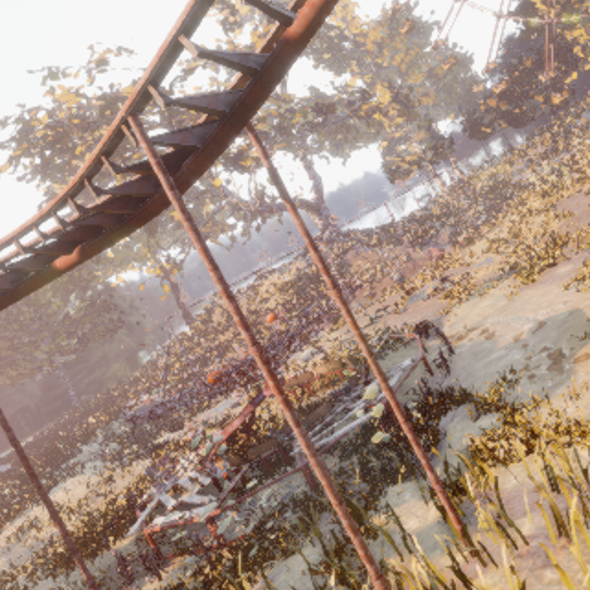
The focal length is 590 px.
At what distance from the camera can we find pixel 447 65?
165 ft

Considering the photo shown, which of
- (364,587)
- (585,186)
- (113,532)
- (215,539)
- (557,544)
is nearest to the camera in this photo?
(557,544)

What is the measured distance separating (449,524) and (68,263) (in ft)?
31.7

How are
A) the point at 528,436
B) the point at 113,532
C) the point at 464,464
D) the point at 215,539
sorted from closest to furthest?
the point at 528,436
the point at 464,464
the point at 215,539
the point at 113,532

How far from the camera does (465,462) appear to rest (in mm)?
13751

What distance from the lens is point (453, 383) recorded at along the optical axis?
66.4 feet

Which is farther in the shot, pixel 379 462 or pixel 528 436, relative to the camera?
pixel 379 462

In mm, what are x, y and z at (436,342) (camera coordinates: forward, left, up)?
(25555, -6236, -1989)

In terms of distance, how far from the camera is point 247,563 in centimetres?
1743

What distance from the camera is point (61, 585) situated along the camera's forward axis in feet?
72.6

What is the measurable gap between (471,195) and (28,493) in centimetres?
5120

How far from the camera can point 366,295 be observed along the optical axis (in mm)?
47087

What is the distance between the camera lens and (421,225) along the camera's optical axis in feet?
193

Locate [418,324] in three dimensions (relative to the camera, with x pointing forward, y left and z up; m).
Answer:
(28.43, -6.05, -1.32)

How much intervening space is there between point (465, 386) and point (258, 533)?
741 cm

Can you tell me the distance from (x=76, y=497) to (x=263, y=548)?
1804 cm

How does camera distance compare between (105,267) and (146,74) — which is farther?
(105,267)

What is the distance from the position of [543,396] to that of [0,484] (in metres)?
42.2

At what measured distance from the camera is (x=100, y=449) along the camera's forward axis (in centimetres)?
4352

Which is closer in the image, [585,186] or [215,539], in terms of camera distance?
[215,539]

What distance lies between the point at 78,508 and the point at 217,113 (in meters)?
26.4

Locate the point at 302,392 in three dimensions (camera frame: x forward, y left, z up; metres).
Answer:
(29.26, -0.59, -4.35)

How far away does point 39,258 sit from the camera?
14.2m
